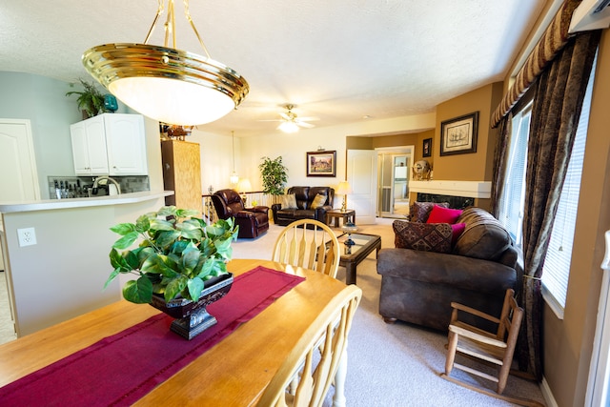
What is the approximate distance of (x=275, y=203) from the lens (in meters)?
6.83

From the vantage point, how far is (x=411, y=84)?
11.1 feet

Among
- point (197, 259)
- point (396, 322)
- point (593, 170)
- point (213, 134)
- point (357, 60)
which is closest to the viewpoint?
point (197, 259)

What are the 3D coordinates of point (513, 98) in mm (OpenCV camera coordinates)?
(1967, -990, 2299)

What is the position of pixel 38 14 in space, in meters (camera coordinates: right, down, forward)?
(-2.07, -1.47, 1.90)

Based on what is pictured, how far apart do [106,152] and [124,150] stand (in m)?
0.22

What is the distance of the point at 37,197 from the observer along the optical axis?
318 cm

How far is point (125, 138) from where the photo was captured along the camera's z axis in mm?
3203

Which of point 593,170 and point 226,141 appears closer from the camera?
point 593,170

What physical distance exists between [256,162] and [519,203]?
20.5 ft

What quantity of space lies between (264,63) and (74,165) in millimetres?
3038

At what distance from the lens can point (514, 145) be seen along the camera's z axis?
2.78 meters

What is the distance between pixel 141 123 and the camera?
3242 millimetres

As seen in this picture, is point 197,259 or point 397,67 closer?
point 197,259

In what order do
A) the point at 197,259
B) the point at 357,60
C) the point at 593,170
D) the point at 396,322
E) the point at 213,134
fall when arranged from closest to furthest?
1. the point at 197,259
2. the point at 593,170
3. the point at 396,322
4. the point at 357,60
5. the point at 213,134

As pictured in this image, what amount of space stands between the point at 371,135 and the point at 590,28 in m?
5.07

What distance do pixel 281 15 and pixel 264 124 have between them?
3.94m

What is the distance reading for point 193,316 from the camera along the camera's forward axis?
35.9 inches

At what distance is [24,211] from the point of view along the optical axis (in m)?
1.44

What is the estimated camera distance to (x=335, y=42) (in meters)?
2.34

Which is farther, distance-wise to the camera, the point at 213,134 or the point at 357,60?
the point at 213,134

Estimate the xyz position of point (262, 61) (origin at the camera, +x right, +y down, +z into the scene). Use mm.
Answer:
(-477, -1596, 2734)

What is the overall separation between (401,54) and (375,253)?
2.88m
